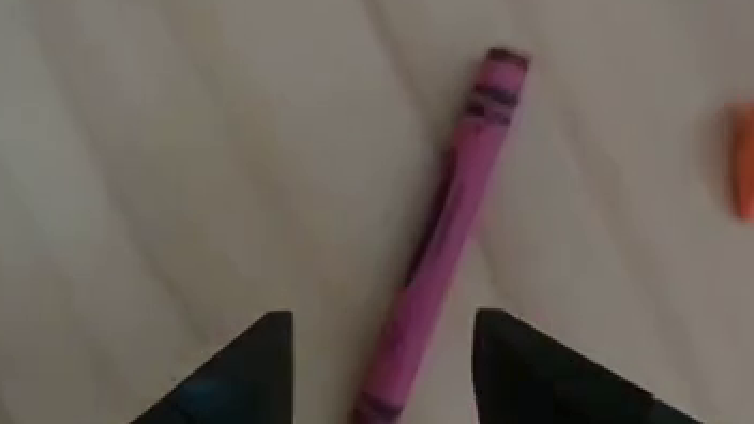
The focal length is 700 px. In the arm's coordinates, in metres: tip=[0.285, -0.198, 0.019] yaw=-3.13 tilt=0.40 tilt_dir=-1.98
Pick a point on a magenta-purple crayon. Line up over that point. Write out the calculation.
Magenta-purple crayon: pixel (438, 288)
Spot straight below the gripper: (355, 320)
Offset right in the image ≈ 0.015 m
Offset up in the image ≈ 0.007 m
Image right, in the arm's axes = (cos(yaw), sin(yaw)) = (cos(-3.13), sin(-3.13)) = (-1.000, -0.012)
Image up, in the arm's axes = (-sin(yaw), cos(yaw)) = (0.012, -1.000)
Move = offset right × image right + offset up × image up = 0.015 × (-1.000, -0.012) + 0.007 × (0.012, -1.000) = (-0.015, -0.007) m
New position = tip + move = (0.285, -0.198) + (-0.015, -0.007) = (0.270, -0.205) m
Length of the move = √((-0.015)² + (-0.007)²) = 0.017 m
Lined up already (within 0.02 m)? 0.017 < 0.02, so yes
